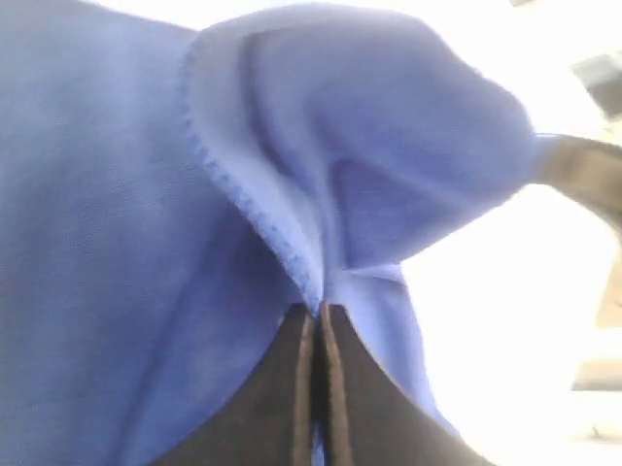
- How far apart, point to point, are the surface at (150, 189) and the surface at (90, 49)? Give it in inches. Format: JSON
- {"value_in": 2.2}
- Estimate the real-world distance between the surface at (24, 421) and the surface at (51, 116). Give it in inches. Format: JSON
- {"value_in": 3.8}
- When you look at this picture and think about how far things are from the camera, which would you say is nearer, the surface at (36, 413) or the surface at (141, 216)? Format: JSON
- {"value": "surface at (36, 413)"}
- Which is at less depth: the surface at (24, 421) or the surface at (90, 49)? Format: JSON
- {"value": "surface at (24, 421)"}
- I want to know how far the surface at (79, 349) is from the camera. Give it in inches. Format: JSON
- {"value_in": 6.0}
